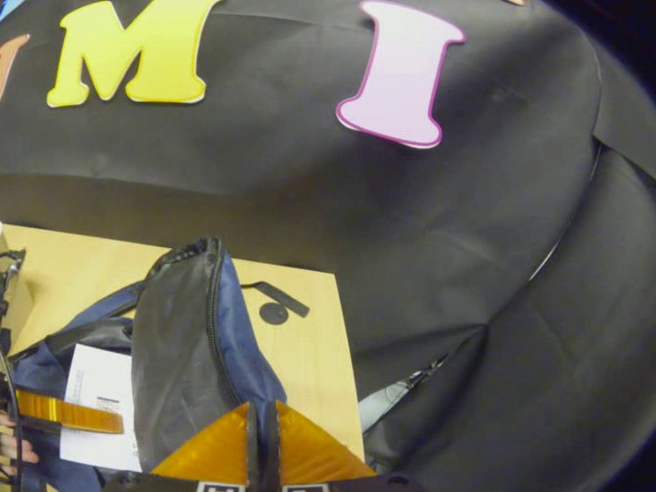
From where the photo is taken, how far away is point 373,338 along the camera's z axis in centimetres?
77.6

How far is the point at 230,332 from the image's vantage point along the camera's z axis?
144mm

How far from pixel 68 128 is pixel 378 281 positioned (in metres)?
0.765

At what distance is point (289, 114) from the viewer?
0.439 meters

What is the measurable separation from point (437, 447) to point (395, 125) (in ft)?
3.055

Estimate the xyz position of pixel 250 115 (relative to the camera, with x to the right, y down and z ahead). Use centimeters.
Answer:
(-10.9, -24.3, 43.8)

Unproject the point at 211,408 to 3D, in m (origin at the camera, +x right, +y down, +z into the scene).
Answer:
(-0.056, 0.091, 0.122)

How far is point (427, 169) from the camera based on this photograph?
1.637 ft

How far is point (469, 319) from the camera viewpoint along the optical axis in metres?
0.697

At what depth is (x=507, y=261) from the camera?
59.6 centimetres

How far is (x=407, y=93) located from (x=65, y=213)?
756mm

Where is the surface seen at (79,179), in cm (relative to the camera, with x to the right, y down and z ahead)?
(-49.1, -19.2, 45.8)

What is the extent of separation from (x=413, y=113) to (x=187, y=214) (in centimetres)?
46.1

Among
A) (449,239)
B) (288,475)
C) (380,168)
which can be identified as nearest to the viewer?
(288,475)

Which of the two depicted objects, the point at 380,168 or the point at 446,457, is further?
the point at 446,457

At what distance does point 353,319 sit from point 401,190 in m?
0.387

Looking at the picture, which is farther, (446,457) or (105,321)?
(446,457)

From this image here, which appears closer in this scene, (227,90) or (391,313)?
(227,90)

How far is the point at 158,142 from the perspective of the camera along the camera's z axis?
445 mm

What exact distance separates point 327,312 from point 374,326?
0.209 meters

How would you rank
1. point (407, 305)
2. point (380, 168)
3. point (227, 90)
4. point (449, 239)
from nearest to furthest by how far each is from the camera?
point (227, 90) < point (380, 168) < point (449, 239) < point (407, 305)

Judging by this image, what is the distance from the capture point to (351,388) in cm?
45.7

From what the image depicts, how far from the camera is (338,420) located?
39.6cm
